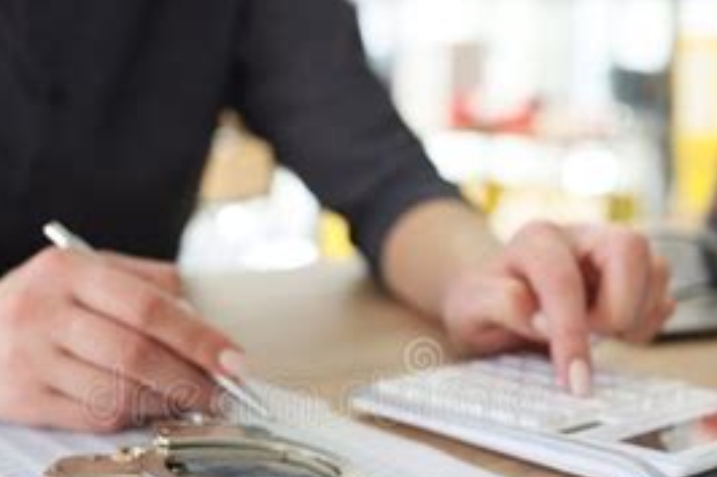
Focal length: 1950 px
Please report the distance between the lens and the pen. Around 85.6 centimeters.
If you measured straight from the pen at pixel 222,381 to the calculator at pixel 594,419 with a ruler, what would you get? I get 16.3 centimeters.
